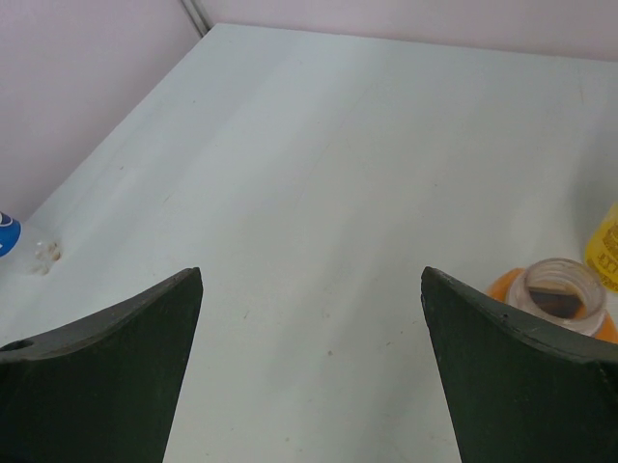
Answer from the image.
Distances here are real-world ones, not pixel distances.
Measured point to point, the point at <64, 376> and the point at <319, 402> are 30.9 centimeters apart.
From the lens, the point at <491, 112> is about 45.5 centimeters away.
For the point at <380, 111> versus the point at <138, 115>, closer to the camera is the point at <380, 111>.
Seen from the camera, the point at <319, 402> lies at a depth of 34.5 centimeters.
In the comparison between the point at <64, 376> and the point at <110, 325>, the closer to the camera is the point at <64, 376>.
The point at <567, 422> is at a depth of 6.5 centimeters.
